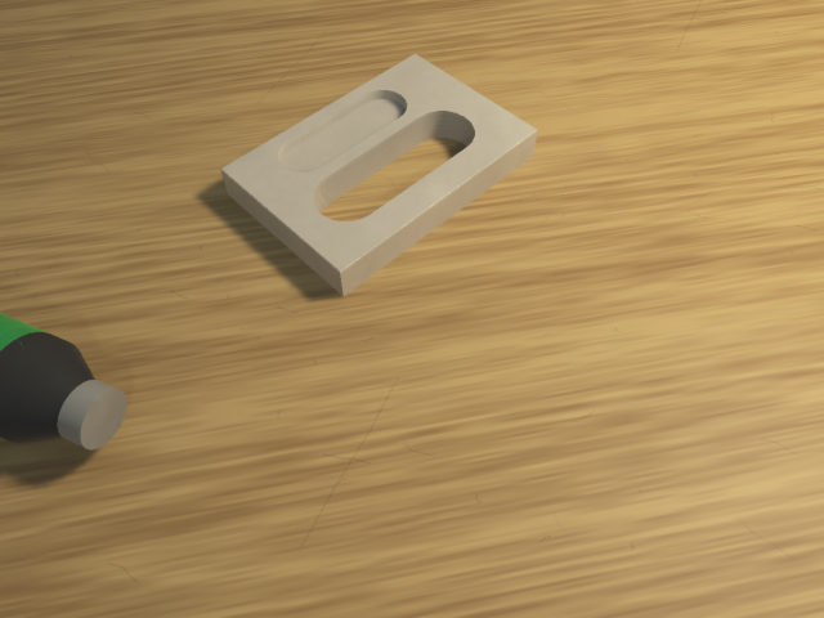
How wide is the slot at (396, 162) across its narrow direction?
about 4 centimetres

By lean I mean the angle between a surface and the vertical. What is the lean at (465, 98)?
about 90°

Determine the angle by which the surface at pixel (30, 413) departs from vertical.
about 35°

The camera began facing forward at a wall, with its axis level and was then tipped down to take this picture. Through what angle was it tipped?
about 55°

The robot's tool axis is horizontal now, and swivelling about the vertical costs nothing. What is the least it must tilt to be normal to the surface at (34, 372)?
about 61°

